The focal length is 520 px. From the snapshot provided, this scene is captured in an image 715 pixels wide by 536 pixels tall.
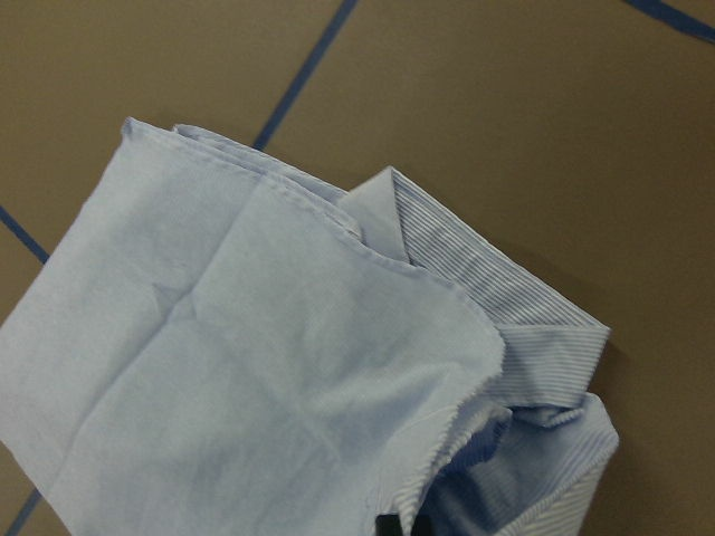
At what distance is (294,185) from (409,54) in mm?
118

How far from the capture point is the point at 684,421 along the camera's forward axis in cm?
28.7

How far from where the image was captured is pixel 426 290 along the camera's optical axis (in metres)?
0.313

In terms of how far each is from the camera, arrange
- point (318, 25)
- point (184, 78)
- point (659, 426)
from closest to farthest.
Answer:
point (659, 426), point (318, 25), point (184, 78)

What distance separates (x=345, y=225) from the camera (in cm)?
34.0

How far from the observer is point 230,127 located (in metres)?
0.390

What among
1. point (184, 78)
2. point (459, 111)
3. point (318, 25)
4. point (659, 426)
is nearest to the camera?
point (659, 426)

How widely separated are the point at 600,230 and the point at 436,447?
182mm

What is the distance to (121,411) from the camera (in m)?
0.355

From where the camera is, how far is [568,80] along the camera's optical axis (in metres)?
0.315

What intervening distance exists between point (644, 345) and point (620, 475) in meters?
0.076

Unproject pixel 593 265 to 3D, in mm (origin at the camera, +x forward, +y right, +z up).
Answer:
(305, 139, 1)

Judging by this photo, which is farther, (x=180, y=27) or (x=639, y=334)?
(x=180, y=27)

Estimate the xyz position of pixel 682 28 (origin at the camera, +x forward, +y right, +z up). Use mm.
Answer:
(295, 186, 137)

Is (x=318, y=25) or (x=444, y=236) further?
(x=318, y=25)

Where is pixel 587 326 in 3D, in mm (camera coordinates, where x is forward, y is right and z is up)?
(291, 128, -34)

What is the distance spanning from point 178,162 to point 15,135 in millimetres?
200

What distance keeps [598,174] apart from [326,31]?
0.690ft

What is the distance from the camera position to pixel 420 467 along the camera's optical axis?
0.186 m

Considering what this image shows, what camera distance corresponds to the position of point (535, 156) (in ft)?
1.047

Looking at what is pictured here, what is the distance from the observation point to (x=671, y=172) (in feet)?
0.965

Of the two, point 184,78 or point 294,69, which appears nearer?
point 294,69

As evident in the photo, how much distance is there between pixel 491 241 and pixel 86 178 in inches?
13.36
